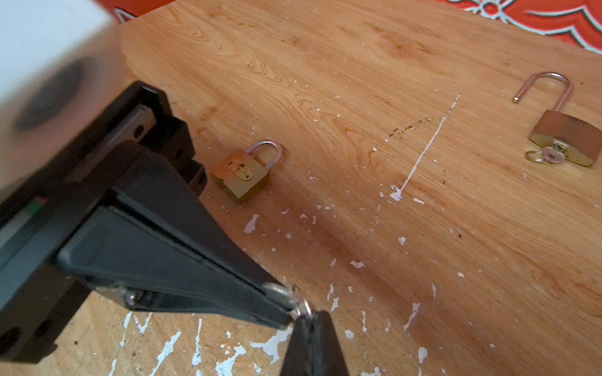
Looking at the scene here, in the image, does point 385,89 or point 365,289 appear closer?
point 365,289

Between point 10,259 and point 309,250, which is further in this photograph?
point 309,250

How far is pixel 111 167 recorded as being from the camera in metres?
0.12

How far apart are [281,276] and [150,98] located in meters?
0.17

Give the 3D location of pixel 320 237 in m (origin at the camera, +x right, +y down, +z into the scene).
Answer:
(0.018, 0.040, 0.282)

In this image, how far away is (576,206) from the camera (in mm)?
273

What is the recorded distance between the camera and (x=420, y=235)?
273mm

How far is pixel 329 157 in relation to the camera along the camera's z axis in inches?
13.05

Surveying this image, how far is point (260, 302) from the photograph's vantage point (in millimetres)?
122

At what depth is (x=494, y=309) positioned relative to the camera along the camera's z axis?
23.6 cm

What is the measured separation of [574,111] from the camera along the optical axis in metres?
0.33

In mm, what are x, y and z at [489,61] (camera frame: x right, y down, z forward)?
(258, -163, 395)

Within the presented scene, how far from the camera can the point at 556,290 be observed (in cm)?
23.8

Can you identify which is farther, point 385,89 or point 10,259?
point 385,89

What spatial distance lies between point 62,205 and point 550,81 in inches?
19.21

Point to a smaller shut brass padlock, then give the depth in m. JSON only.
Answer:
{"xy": [243, 172], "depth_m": 0.310}

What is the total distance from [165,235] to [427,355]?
199mm

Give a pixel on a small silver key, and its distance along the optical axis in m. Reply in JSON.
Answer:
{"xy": [555, 155], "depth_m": 0.293}

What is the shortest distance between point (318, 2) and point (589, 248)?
50.4 cm
